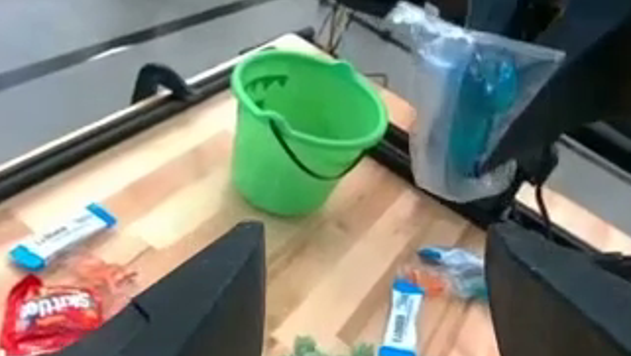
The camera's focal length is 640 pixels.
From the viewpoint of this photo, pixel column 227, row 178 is 0.72 m away.
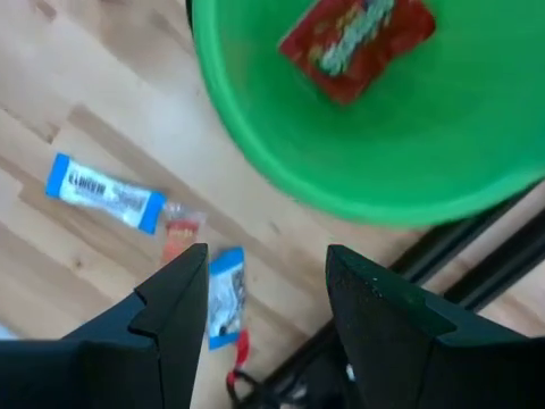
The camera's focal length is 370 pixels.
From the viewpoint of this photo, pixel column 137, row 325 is 0.06 m away.
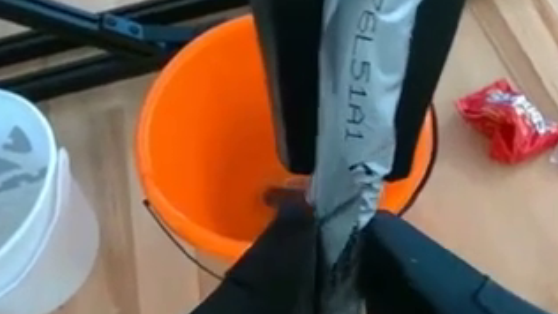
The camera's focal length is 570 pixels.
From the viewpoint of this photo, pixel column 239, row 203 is 0.43 m away.
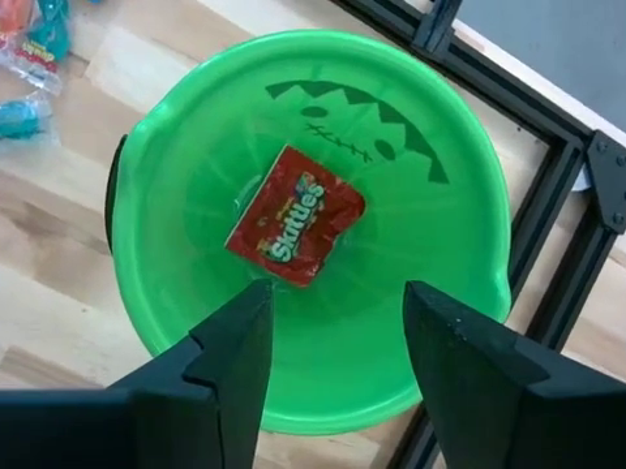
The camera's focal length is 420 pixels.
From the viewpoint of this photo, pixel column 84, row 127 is 0.28 m away.
